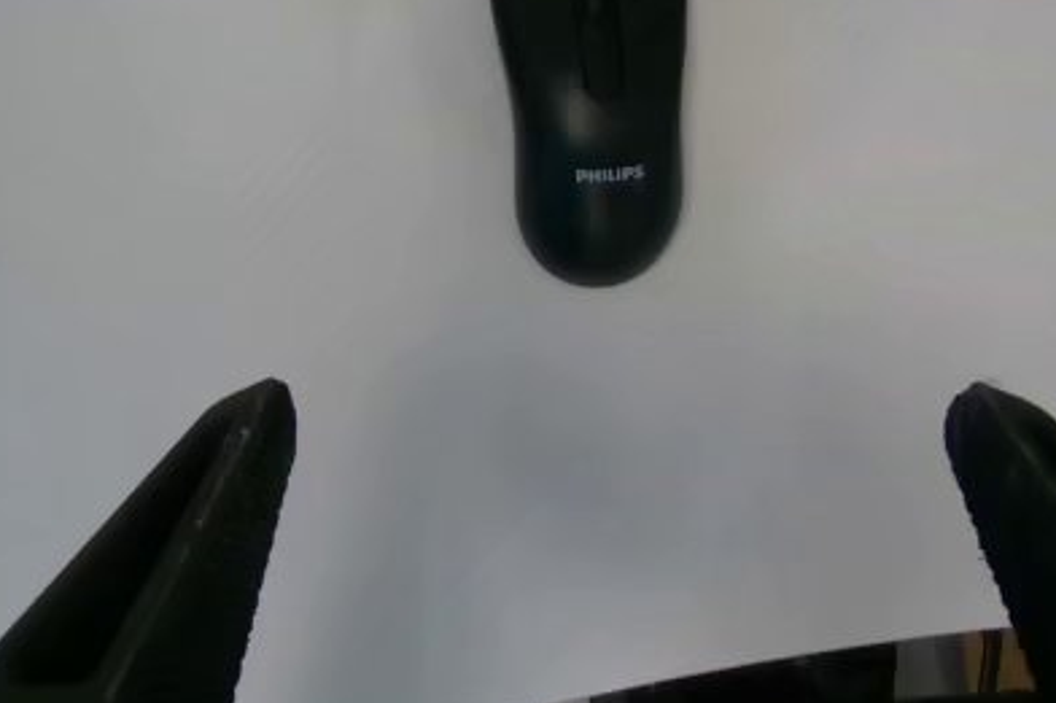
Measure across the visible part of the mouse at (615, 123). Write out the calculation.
True span ≈ 4.9 cm
Edges: (515, 123), (680, 123)
Apparent span = 680 − 515 = 165 px
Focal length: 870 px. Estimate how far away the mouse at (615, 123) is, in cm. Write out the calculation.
Distance from the camera = focal length × true span ÷ apparent span = 870 × 4.9 ÷ 165 = 25.8 cm
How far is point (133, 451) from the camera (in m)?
0.304
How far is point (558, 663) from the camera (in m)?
0.342
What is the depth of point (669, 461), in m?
0.323
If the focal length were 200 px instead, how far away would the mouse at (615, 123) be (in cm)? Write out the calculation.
Distance from the camera = focal length × true span ÷ apparent span = 200 × 4.9 ÷ 165 = 5.9 cm
